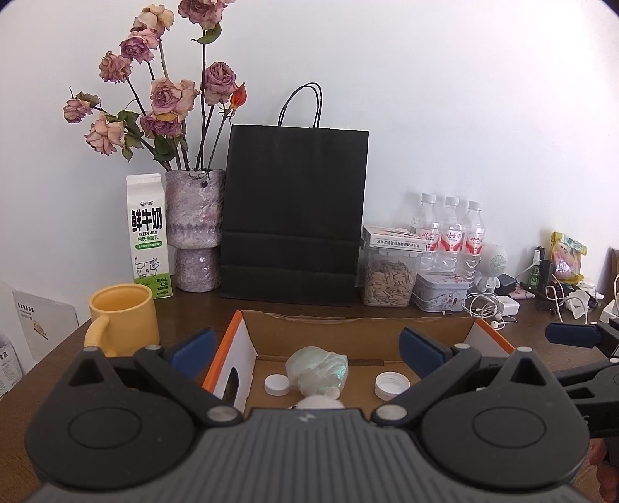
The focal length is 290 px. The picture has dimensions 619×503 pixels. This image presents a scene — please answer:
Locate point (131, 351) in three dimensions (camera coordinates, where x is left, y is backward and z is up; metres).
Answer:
(0.230, -0.312, -0.121)

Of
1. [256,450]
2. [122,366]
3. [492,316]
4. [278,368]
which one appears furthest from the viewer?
[492,316]

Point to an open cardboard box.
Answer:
(433, 328)

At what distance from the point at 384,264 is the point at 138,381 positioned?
501 mm

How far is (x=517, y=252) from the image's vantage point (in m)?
0.654

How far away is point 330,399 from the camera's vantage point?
0.794 feet

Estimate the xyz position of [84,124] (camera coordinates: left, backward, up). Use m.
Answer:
(0.611, -0.548, 0.366)

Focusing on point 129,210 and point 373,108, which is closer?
point 129,210

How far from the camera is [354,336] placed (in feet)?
1.172

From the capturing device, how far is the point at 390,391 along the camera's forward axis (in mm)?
291

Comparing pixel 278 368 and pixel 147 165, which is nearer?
pixel 278 368

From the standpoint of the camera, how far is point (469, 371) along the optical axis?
7.6cm

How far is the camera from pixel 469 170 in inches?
23.55

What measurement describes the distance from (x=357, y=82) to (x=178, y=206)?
0.458 meters

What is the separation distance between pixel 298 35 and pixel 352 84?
175 millimetres

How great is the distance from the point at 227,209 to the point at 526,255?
0.790 meters

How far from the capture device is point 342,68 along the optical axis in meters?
0.539

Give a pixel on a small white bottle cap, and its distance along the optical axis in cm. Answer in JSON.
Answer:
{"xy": [276, 384], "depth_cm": 30.7}

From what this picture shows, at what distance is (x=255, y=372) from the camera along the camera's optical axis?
1.094 ft
